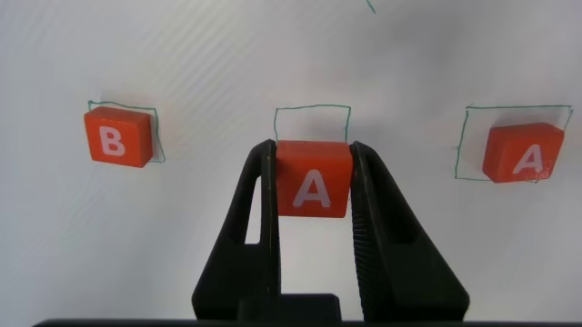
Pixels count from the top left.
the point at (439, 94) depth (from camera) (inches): 6.3
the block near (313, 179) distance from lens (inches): 4.6
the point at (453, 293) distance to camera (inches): 2.6
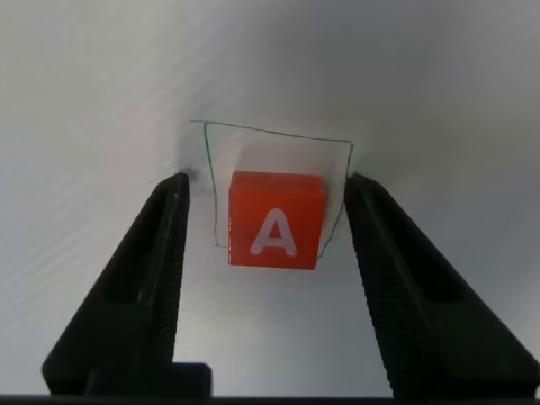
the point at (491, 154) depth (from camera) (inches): 4.7
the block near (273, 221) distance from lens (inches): 4.4
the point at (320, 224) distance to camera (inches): 4.5
